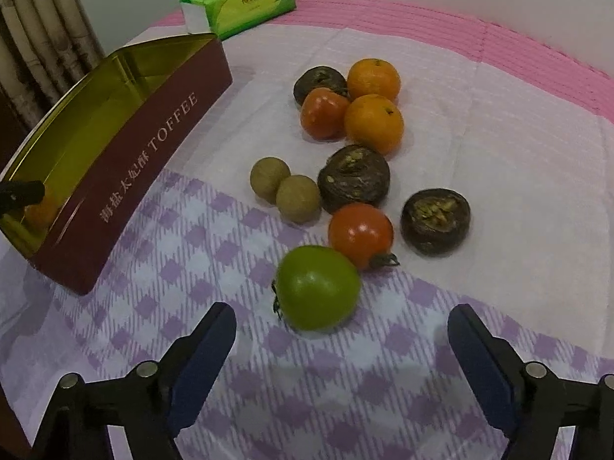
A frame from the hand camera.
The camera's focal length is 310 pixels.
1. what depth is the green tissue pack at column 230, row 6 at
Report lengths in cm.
The distance between the lens and the green tissue pack at column 230, row 6 is 28.1 centimetres.
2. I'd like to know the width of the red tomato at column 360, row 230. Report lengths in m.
The red tomato at column 360, row 230 has a width of 0.030 metres.
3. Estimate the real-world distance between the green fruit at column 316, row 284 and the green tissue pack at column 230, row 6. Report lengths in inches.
A string stretched from the green fruit at column 316, row 284 to the green tissue pack at column 230, row 6 would measure 13.8 inches.
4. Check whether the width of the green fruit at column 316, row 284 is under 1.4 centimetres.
No
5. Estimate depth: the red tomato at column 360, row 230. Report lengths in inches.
The depth of the red tomato at column 360, row 230 is 5.4 inches.
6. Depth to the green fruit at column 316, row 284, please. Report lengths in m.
Seen from the camera, the green fruit at column 316, row 284 lies at a depth of 0.117 metres.
